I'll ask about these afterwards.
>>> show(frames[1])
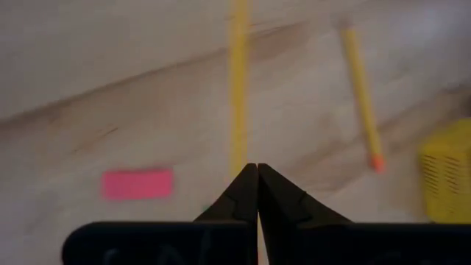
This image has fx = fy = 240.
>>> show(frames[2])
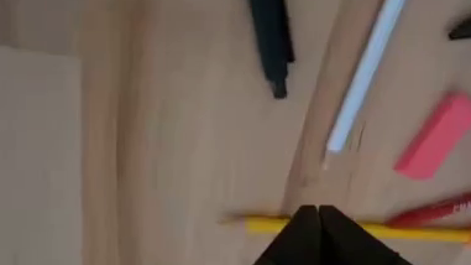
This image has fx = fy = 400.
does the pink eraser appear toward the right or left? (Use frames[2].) Right
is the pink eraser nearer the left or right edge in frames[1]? Left
